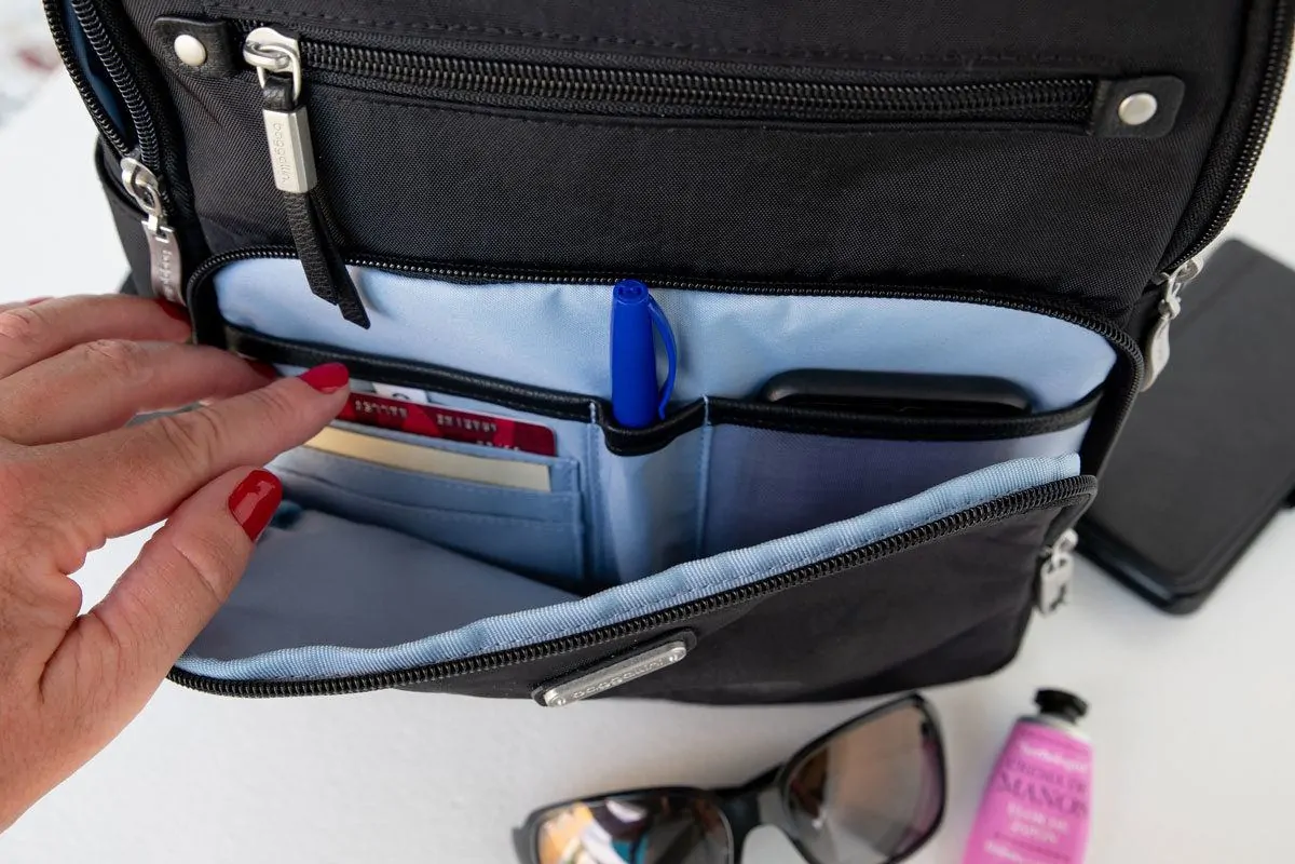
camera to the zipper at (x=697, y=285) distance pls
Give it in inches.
About 15.8in from the camera.
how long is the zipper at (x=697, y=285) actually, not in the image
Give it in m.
Maybe 0.249m.
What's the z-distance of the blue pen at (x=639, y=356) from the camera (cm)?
40.5cm or so.
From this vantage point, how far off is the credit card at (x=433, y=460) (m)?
Roughly 0.463m.
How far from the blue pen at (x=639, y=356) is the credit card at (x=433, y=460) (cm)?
Looks like 9.1cm.
